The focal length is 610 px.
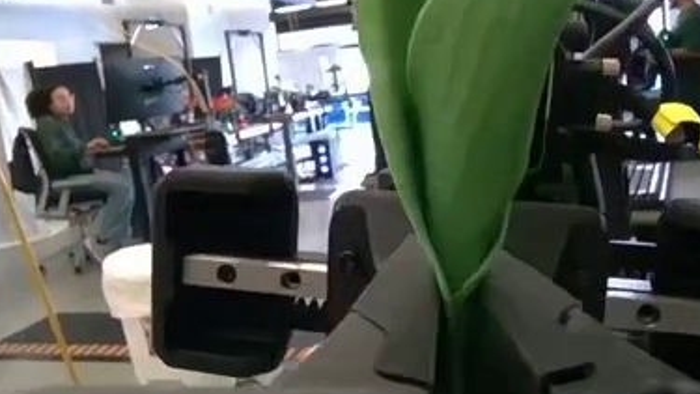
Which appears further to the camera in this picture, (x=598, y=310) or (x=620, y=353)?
(x=598, y=310)

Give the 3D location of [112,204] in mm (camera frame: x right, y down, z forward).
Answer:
(-1694, 47, 4476)

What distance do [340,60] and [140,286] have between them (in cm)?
349.9

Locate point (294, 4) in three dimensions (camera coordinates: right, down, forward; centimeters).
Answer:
(-47.7, -166.7, 520.0)

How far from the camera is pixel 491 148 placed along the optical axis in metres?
0.080

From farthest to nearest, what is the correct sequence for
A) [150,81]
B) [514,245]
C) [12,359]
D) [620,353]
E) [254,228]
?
[150,81], [12,359], [254,228], [514,245], [620,353]

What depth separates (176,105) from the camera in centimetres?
429.4

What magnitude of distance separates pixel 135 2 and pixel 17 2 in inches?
36.50

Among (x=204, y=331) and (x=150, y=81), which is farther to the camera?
(x=150, y=81)

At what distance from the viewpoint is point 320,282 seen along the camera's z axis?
0.179 meters

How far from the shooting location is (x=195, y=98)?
4364 millimetres

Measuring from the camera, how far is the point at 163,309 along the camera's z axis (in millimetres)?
187

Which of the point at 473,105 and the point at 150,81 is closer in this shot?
the point at 473,105

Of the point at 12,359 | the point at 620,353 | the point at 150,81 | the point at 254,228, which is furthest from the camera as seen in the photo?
the point at 150,81

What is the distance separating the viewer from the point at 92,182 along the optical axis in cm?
444.8

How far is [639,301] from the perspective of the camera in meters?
0.161

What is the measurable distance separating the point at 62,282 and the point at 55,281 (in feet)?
0.203

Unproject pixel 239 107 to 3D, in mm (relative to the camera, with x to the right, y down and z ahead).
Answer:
(-936, -776, 5253)

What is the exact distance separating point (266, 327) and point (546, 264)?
0.294 ft

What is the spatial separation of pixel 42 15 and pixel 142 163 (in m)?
1.946

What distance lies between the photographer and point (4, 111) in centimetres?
519.4

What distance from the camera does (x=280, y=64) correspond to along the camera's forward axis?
526.7 cm

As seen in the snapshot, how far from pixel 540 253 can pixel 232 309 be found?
0.314 ft
